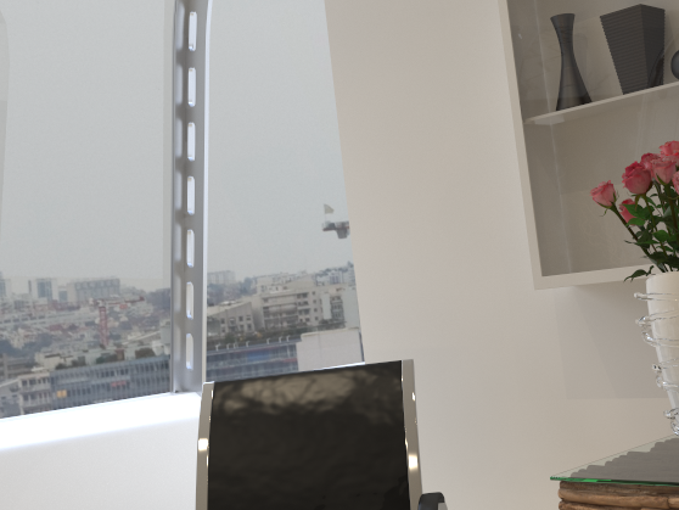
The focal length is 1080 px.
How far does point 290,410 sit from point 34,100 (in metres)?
3.09

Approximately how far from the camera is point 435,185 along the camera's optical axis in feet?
11.1

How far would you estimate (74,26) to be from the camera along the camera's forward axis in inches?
220

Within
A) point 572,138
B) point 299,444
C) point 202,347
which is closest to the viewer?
point 572,138

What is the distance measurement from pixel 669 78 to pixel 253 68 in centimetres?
384

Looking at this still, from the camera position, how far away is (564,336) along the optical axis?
3058 mm

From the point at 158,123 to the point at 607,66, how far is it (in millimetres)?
3640

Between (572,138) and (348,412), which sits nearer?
(572,138)

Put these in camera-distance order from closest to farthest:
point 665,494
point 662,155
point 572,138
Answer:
point 665,494
point 662,155
point 572,138

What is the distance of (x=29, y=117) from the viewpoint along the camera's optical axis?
18.3ft

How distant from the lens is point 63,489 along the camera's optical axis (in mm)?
5439

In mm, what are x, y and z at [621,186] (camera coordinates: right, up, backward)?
(713, 172, -2689)

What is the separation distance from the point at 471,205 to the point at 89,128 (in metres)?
3.04

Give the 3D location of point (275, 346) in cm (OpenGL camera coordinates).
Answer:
(-38, -54, -656)

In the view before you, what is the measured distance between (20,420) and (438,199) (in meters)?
3.14

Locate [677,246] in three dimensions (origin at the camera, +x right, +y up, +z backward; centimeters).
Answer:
(70, 2, -221)

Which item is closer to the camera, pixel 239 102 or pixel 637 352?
pixel 637 352

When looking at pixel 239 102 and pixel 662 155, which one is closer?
pixel 662 155

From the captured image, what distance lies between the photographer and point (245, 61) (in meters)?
6.09

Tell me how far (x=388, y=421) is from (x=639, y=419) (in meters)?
0.69

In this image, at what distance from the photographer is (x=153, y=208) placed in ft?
19.7

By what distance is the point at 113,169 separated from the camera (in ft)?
19.2

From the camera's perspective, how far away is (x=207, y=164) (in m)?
5.77
